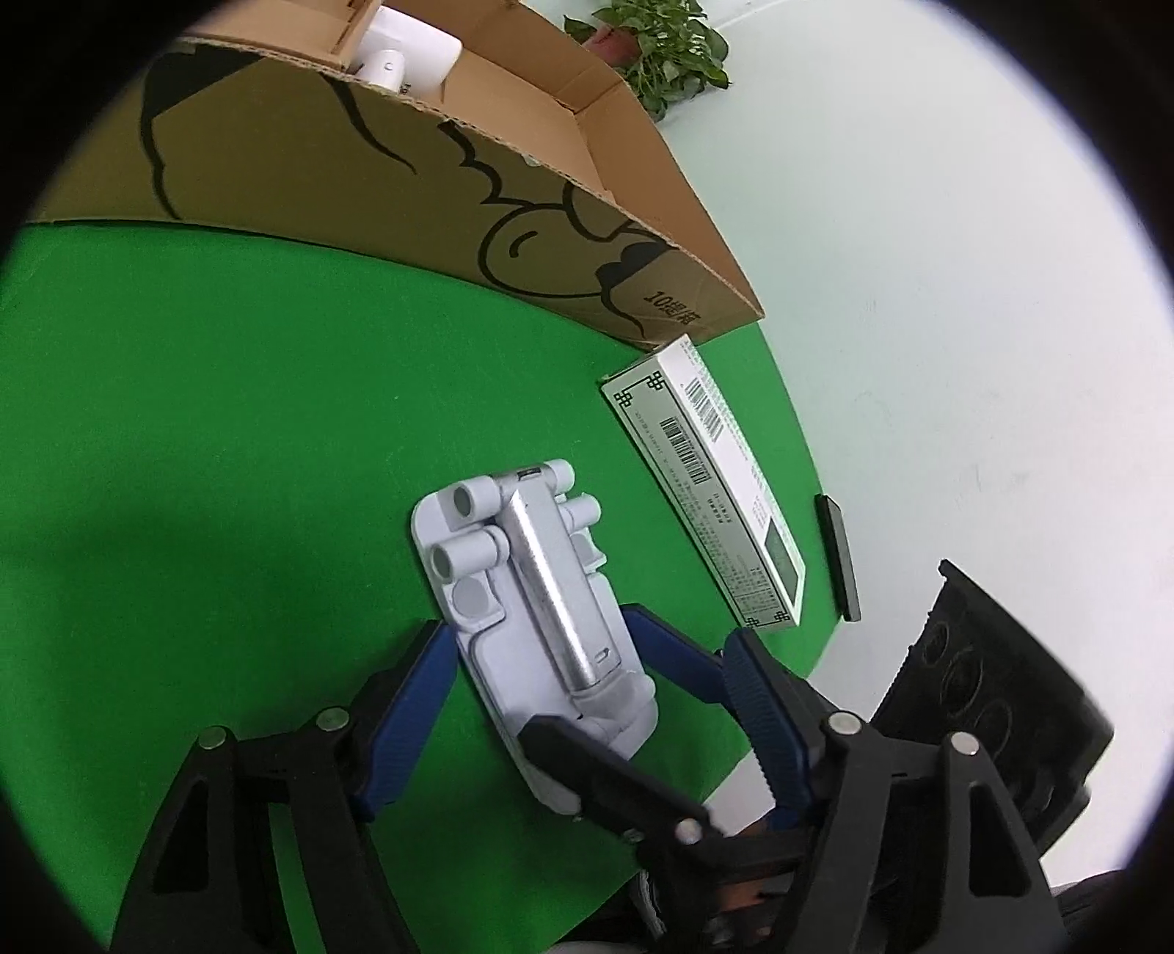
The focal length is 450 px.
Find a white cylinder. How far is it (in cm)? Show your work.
Pixel: (475, 551)
Endpoints: (432, 566), (507, 540)
Size in the image = sqrt((507 - 432)^2 + (566 - 540)^2) = 79 px
True size ≈ 2.2 cm
Depth = focal length * true size / size in the image = 450 * 2.2 / 79 = 12.5 cm
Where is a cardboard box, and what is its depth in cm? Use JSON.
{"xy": [670, 405], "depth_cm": 20.6}
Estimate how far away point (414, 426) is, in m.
0.131
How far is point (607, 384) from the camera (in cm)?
21.4
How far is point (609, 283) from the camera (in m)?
0.183
